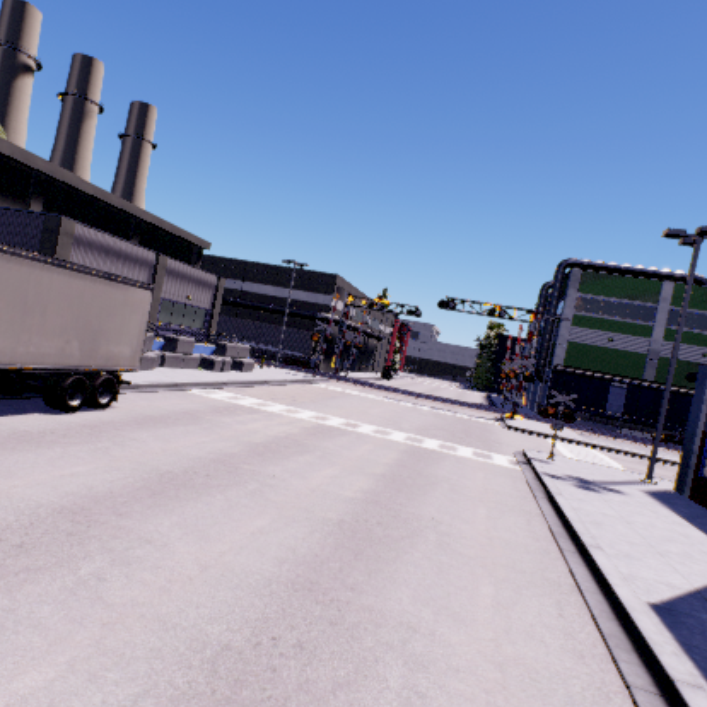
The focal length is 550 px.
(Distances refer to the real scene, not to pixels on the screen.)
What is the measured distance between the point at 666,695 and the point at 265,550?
17.0 ft

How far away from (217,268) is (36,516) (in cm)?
5857

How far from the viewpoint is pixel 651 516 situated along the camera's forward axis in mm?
15572

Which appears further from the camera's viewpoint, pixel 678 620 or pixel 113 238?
pixel 113 238

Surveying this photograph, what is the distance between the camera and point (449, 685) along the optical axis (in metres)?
5.64

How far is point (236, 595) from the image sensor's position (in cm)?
652

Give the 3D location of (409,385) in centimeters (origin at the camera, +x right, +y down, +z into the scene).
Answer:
(761, 457, 7816)

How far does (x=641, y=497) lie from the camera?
18.4m

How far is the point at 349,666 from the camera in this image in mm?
5562

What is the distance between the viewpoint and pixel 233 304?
61410mm

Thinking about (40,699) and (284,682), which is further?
(284,682)

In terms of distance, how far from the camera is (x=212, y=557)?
7431 millimetres

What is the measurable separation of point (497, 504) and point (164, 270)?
2539 centimetres

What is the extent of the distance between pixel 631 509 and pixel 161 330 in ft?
81.9

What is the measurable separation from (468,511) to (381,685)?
8016 millimetres

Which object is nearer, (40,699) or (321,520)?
(40,699)

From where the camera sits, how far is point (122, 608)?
567cm

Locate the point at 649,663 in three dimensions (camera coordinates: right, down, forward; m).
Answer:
(3.60, 3.81, 6.92)

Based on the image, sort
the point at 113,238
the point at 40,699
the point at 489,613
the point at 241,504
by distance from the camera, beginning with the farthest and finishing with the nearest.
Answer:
the point at 113,238
the point at 241,504
the point at 489,613
the point at 40,699

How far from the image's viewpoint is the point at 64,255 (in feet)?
80.4

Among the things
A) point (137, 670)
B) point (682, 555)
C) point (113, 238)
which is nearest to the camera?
point (137, 670)

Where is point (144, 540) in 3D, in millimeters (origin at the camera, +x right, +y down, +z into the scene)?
(-2967, 2644, 7494)

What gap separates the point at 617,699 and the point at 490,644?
1.36 m
